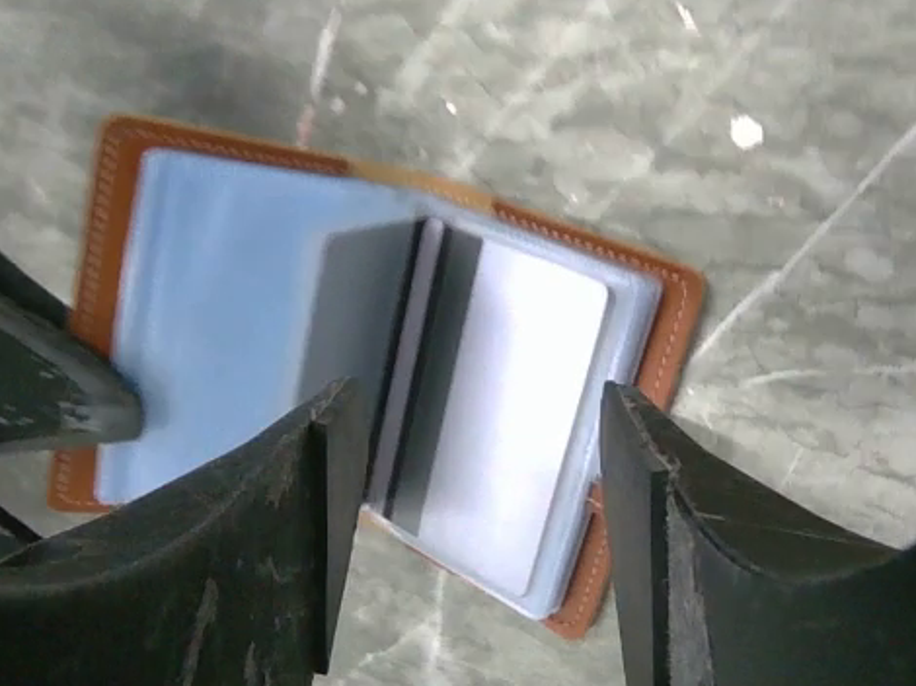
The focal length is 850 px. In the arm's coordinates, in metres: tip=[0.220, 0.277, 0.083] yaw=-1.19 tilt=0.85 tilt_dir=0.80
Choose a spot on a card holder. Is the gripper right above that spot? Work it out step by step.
Card holder: at (289, 267)
Where the gripper would land: (606, 347)
Error right in the image: about -0.067 m
Error up in the image: about 0.020 m
Image right, in the arm's axes = (cos(yaw), sin(yaw)) = (cos(-1.19), sin(-1.19)) = (0.372, -0.928)
Image up, in the arm's axes = (-sin(yaw), cos(yaw)) = (0.928, 0.372)
Move = error right * image right + error up * image up = -0.067 * (0.372, -0.928) + 0.020 * (0.928, 0.372) = (-0.006, 0.070) m
Goal = tip + move = (0.220, 0.277) + (-0.006, 0.070) = (0.214, 0.347) m
Length of the move = sqrt((-0.006)^2 + 0.070^2) = 0.070 m
Lined up (within 0.02 m)? 0.070 >= 0.02, so no
